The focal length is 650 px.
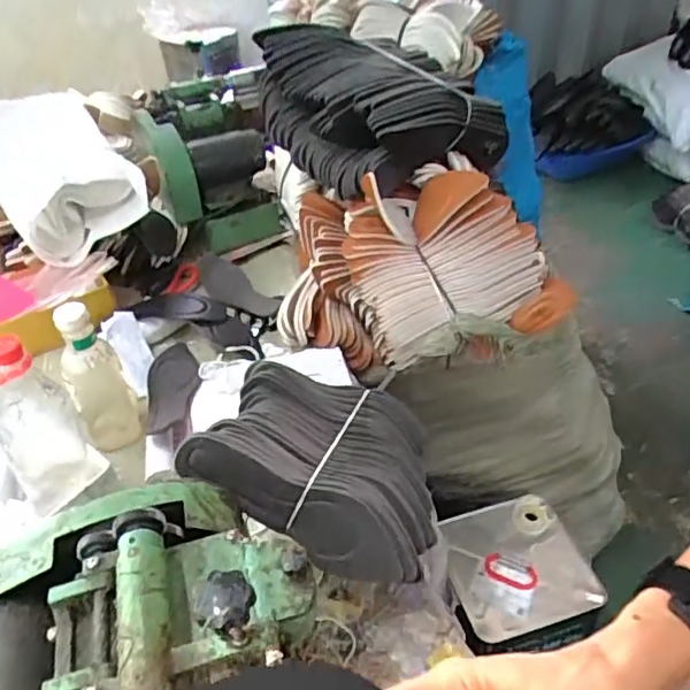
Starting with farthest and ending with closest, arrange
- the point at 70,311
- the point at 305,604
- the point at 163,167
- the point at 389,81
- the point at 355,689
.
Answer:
the point at 163,167, the point at 389,81, the point at 70,311, the point at 305,604, the point at 355,689

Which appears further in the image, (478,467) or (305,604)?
(478,467)

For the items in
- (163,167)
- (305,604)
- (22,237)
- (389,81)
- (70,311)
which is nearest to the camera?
(305,604)

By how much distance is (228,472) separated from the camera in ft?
2.092

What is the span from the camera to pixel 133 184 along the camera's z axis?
1055 mm

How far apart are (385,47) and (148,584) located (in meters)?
0.841

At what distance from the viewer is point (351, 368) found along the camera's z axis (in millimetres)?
1067

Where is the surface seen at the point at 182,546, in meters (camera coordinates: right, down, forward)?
(-0.135, 0.168, 0.543)

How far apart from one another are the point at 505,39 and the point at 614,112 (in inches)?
51.69

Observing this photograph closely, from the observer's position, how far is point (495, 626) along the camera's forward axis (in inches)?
41.25

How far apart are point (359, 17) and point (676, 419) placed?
1.280 m

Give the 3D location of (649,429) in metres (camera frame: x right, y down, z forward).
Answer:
(0.796, 0.221, 1.707)

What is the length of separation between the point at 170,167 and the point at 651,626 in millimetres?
1071

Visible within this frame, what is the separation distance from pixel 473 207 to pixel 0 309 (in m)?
0.758

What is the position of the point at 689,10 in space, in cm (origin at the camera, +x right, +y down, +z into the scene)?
(119.3, -115.7, 226.0)

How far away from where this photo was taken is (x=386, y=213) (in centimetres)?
94.3

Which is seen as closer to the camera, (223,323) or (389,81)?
(389,81)

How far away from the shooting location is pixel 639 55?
2.503m

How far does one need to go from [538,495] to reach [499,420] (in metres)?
0.206

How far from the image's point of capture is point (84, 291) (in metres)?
1.082

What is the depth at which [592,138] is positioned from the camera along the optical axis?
249.4cm

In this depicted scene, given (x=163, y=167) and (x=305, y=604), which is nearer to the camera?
(x=305, y=604)

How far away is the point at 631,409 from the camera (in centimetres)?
173.1
